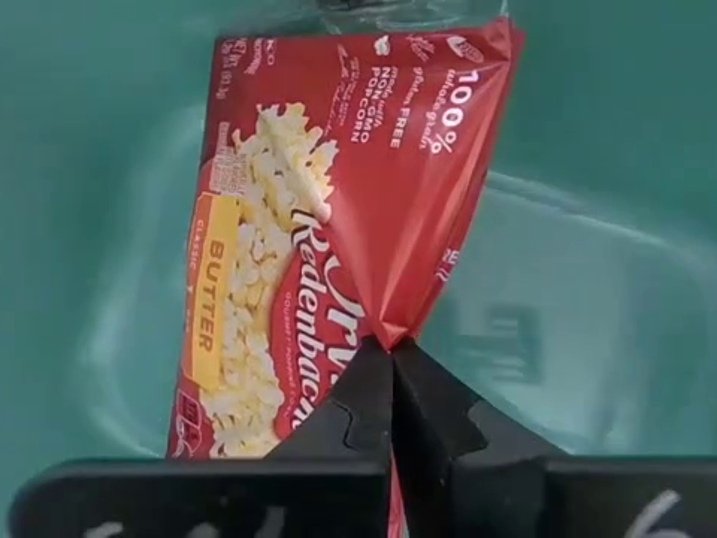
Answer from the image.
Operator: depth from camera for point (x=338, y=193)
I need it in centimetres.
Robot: About 11.4 centimetres.
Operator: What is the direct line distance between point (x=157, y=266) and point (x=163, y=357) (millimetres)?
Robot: About 38 millimetres.
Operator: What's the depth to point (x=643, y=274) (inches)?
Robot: About 7.1 inches.
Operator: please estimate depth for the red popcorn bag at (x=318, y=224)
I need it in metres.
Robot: About 0.115 metres.
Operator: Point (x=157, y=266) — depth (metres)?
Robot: About 0.203 metres.
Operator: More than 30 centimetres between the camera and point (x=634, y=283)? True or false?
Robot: False.
